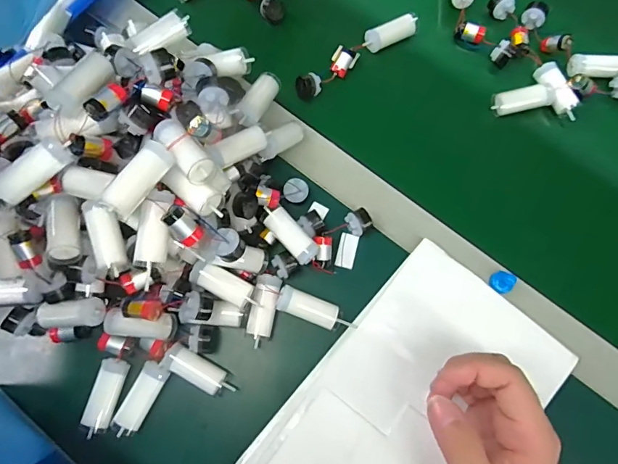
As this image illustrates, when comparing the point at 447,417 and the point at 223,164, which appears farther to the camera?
the point at 223,164

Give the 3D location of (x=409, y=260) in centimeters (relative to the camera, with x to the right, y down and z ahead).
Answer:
(8.5, 2.4, 36.6)

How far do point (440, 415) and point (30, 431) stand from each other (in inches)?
11.81

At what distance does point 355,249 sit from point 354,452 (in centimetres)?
15.9

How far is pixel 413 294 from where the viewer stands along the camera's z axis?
36.1cm

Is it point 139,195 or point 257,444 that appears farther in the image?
point 257,444

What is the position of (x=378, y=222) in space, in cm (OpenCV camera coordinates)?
(6.1, -0.9, 37.9)

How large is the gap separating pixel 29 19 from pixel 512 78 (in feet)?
1.363

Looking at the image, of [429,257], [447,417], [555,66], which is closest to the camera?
[447,417]

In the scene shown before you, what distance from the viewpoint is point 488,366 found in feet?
0.902

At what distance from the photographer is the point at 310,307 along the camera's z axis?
34.0 centimetres

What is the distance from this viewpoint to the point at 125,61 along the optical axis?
32.0cm

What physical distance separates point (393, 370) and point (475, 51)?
0.325 metres

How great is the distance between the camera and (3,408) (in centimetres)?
32.0

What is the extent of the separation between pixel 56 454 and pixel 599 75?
0.579 metres

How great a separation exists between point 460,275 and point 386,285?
0.062 meters

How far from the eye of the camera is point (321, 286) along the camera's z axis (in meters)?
0.367

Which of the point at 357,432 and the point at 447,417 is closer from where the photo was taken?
the point at 447,417

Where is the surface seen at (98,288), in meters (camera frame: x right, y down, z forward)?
(-0.165, 0.044, 0.339)

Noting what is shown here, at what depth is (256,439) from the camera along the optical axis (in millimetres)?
329

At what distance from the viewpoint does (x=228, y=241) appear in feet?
1.004

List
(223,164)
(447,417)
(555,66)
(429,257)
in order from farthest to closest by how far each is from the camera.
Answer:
(555,66)
(429,257)
(223,164)
(447,417)

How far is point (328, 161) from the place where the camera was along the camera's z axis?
1.292 ft
